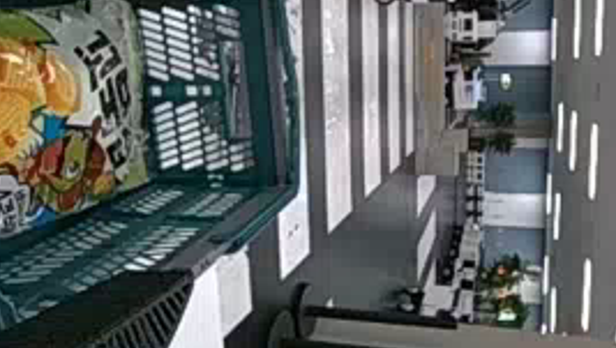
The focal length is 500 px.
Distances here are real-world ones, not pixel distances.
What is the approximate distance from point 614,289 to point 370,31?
486.3 cm

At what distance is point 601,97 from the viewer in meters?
7.210

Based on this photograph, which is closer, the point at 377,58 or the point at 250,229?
the point at 250,229

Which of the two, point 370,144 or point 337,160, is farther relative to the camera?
point 370,144

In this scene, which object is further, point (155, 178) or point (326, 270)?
point (326, 270)

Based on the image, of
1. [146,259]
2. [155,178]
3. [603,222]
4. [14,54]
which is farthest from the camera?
[603,222]

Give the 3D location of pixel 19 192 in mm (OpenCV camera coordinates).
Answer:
(-175, 10, 334)

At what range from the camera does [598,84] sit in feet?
24.152

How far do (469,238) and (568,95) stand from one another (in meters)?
4.057

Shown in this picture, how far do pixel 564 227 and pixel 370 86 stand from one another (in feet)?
27.523

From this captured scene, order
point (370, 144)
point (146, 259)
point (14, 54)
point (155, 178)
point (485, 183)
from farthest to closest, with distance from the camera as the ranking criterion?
point (485, 183)
point (370, 144)
point (155, 178)
point (146, 259)
point (14, 54)

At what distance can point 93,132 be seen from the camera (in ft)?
1.270

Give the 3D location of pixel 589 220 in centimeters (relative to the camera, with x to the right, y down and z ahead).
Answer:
(468.9, 79.0, 785.0)

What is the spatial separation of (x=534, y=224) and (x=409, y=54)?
917.6 cm

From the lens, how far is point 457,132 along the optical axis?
8.123 m

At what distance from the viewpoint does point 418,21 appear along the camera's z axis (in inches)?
249.16

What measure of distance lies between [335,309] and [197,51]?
263.2 cm

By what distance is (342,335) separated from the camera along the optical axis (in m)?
3.143

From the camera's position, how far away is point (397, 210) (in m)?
5.611

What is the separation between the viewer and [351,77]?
145.21 inches

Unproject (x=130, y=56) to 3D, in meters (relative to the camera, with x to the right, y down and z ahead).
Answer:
(-0.148, -0.100, 0.439)

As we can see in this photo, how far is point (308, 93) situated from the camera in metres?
2.903

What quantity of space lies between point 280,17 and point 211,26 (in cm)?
6.7
